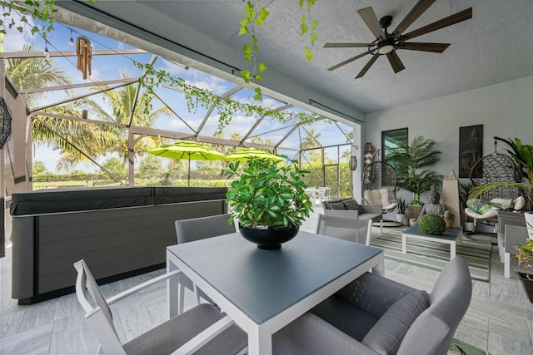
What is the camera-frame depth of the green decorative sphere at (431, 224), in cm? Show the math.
Opposite edges: (417, 224), (445, 224)
True size across the line of sight ~ 39.0 cm
Size in pixels = 445 - 417 = 28 px
Focal length ~ 220 px
Distance from the camera = focal length * true size / size in pixels = 220 * 39.0 / 28 = 306.4 cm
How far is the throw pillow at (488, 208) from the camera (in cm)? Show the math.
Opposite edges: (478, 211), (499, 208)
True size across the line of sight ~ 36.1 cm
Size in pixels = sqrt((499 - 478)**2 + (211 - 208)**2) = 21 px
Distance from the camera = focal length * true size / size in pixels = 220 * 36.1 / 21 = 378.2 cm
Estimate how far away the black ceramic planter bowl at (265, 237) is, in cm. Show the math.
Opposite edges: (239, 230), (298, 231)
True size across the line of sight ~ 33.9 cm
Size in pixels = sqrt((298 - 239)**2 + (231 - 230)**2) = 59 px
Distance from the camera = focal length * true size / size in pixels = 220 * 33.9 / 59 = 126.4 cm
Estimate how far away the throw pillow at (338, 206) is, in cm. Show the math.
Opposite edges: (329, 205), (344, 206)
True size across the line of sight ~ 29.3 cm
Size in pixels = sqrt((344 - 329)**2 + (206 - 205)**2) = 15 px
Distance from the camera = focal length * true size / size in pixels = 220 * 29.3 / 15 = 429.7 cm
